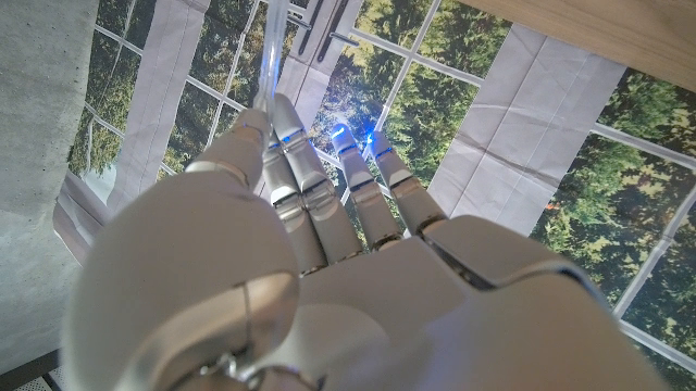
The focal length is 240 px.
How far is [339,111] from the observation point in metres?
0.428

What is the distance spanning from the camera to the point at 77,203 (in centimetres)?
69.0

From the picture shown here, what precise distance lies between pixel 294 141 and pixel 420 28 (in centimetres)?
36.4

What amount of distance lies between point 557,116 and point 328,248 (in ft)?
1.288

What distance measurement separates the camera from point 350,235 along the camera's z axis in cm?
11.8

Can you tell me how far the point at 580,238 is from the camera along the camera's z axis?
1.068ft

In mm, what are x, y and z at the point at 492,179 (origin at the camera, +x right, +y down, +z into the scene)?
(219, -28, 356)

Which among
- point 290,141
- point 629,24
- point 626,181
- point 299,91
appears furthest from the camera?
point 299,91

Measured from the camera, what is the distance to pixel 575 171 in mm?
327

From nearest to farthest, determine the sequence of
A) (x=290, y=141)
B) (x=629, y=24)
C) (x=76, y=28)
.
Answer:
1. (x=290, y=141)
2. (x=629, y=24)
3. (x=76, y=28)

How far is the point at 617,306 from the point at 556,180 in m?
0.164

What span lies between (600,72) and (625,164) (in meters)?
0.116

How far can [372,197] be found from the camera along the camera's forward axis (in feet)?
0.420

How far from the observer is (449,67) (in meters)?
0.374

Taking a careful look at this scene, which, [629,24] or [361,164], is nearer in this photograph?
[361,164]

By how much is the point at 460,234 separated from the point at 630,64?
1.419ft

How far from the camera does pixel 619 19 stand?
10.51 inches

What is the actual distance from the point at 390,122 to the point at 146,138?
58.8 cm

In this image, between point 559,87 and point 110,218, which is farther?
point 110,218

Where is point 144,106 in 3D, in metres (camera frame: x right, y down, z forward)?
(-0.480, -0.209, 0.588)

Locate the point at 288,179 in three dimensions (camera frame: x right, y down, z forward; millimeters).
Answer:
(-29, -11, 134)

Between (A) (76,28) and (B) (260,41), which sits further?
(A) (76,28)

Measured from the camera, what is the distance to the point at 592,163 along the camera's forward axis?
32.2cm
